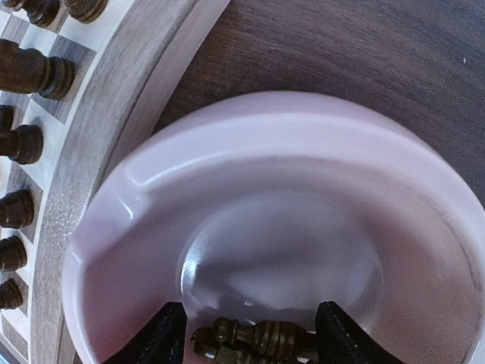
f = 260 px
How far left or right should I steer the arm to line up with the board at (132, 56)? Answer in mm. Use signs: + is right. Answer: -40
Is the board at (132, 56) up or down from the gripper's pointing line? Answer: up
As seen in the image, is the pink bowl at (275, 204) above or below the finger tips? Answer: Above.
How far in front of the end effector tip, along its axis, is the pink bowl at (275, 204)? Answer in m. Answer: 0.017
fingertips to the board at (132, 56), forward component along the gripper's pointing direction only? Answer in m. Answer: 0.022
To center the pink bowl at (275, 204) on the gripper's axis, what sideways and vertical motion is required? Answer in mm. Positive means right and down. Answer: (9, -43)
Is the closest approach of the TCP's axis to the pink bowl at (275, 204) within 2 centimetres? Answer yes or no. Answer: No.
